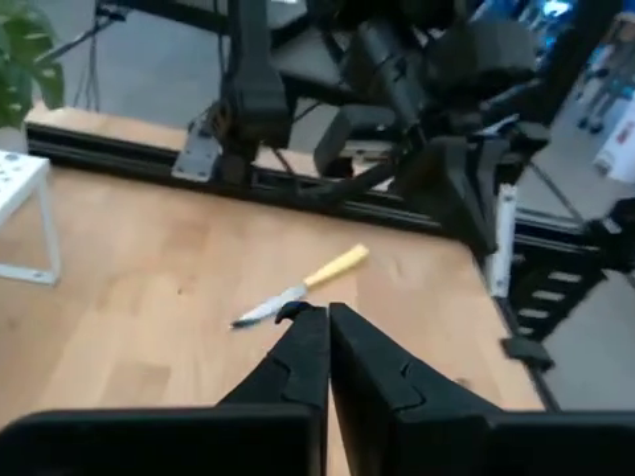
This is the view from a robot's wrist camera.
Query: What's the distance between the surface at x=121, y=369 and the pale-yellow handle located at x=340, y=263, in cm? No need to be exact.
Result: 28 cm
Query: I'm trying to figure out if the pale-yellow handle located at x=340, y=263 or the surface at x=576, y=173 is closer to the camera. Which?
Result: the pale-yellow handle located at x=340, y=263
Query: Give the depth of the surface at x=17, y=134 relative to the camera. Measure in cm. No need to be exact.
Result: 47 cm
